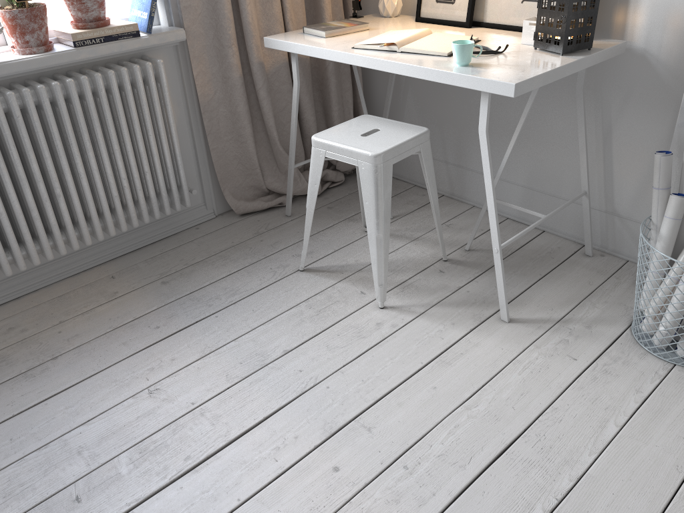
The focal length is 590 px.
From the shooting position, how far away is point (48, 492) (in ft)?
4.74

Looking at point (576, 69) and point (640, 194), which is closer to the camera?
point (576, 69)

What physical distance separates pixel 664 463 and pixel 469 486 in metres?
0.48

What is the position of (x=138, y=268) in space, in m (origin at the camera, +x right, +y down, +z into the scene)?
(-0.80, 0.05, 2.33)

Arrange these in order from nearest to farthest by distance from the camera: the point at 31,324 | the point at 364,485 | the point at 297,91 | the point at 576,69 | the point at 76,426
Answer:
the point at 364,485
the point at 76,426
the point at 576,69
the point at 31,324
the point at 297,91

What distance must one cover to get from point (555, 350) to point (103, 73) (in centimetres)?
177

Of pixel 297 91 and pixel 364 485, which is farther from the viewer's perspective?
pixel 297 91

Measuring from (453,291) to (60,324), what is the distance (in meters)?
1.37

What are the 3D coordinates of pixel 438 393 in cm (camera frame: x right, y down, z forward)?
(27, 39, 167)

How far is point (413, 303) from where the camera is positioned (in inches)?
80.6

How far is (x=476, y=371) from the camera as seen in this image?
174 centimetres

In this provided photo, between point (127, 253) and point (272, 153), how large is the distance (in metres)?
0.76

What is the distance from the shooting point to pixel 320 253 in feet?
7.77

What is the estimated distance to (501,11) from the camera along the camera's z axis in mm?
2132

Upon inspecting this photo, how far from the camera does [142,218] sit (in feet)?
7.68

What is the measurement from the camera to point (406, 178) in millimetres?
2930

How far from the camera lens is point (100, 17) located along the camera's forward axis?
2.04 m

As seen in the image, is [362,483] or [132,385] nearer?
[362,483]

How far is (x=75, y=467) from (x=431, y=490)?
90 centimetres

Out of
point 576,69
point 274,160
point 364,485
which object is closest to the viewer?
point 364,485

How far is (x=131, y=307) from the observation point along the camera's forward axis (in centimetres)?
210

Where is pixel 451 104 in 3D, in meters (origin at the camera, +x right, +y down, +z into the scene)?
(0.47, -0.65, 2.56)

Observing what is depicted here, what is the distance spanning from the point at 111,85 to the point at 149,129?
21 centimetres
